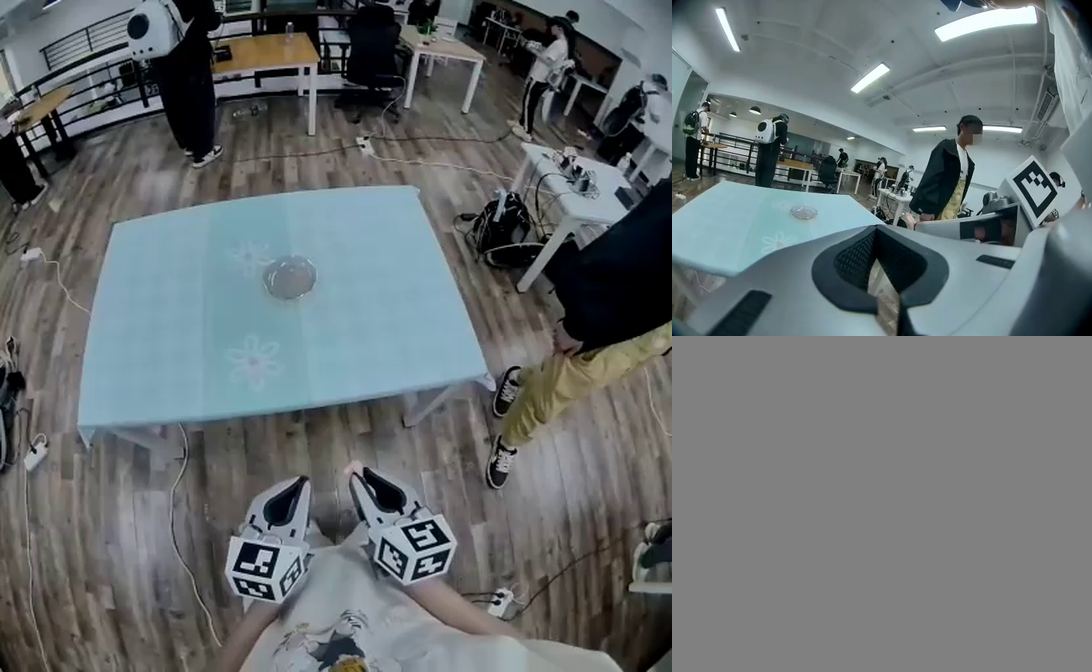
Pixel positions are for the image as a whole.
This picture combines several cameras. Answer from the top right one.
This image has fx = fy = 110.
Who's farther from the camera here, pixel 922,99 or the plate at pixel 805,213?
pixel 922,99
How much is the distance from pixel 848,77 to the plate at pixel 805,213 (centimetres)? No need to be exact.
352 cm
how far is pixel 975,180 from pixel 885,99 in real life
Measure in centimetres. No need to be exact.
391 cm
